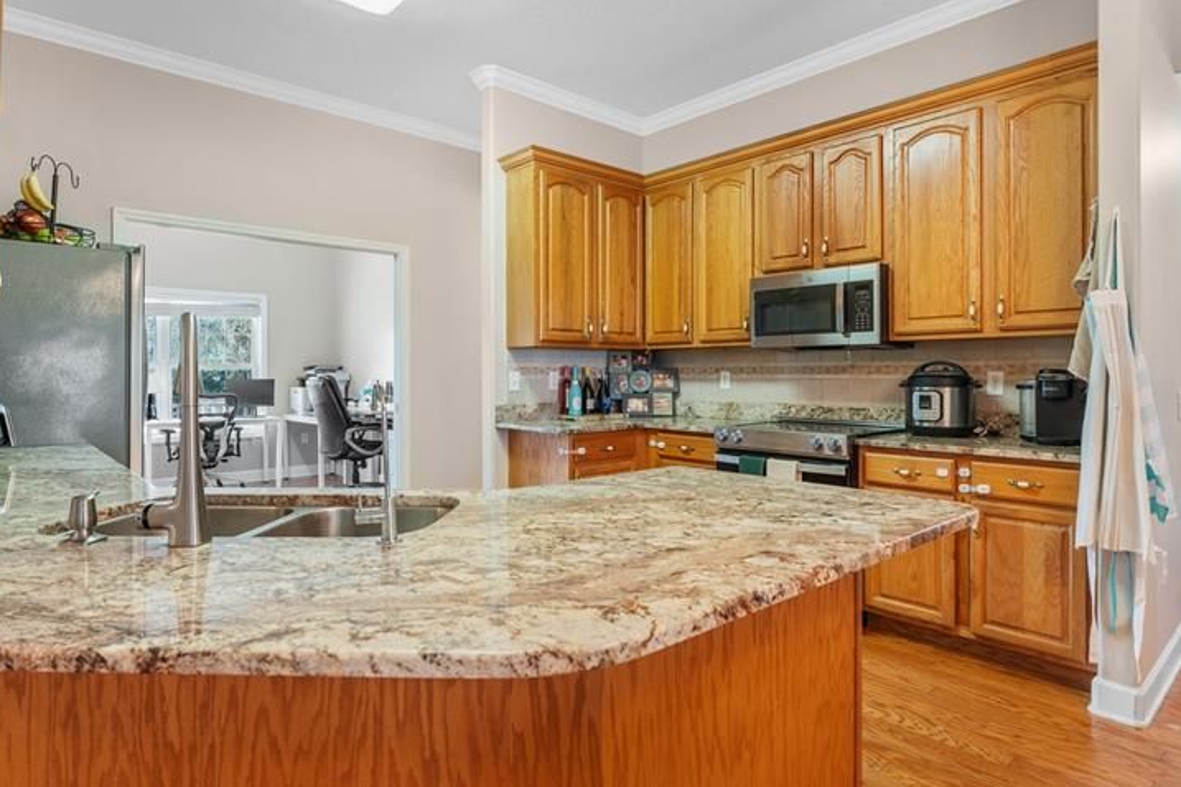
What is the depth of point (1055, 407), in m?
2.74
